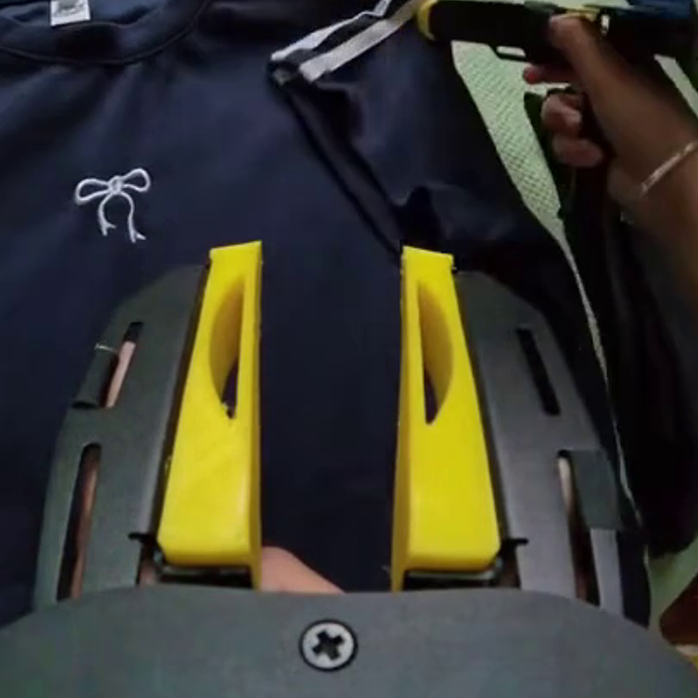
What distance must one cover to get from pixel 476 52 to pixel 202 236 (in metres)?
0.322

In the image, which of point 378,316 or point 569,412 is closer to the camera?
point 569,412

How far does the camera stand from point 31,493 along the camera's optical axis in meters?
0.173

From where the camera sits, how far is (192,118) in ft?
0.784

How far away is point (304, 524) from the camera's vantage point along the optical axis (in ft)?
0.729

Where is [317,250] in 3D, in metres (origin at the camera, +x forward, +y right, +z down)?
(0.254, -0.017, -0.052)

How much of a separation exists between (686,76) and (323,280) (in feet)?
3.276

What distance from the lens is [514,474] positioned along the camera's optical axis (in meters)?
0.077

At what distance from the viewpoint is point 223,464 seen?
77 millimetres

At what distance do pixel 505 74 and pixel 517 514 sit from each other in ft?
1.420

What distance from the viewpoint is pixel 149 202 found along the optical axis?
0.221m

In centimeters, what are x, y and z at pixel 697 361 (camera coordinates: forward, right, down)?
(32.7, 27.4, 1.8)

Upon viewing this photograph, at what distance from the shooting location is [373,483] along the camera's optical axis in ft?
0.790

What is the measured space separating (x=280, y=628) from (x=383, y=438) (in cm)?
19.6

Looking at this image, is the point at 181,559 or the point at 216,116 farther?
the point at 216,116

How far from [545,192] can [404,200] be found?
0.150 meters

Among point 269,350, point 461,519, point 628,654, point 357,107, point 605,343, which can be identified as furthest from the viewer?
point 605,343

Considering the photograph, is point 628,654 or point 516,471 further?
point 516,471

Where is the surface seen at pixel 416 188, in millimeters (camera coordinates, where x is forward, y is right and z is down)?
(279, 41, -96)

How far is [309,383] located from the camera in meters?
0.238

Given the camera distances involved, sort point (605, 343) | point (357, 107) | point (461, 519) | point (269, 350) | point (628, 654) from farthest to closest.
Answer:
point (605, 343) → point (357, 107) → point (269, 350) → point (461, 519) → point (628, 654)

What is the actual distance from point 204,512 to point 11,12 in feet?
0.978

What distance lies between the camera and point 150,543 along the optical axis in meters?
0.068
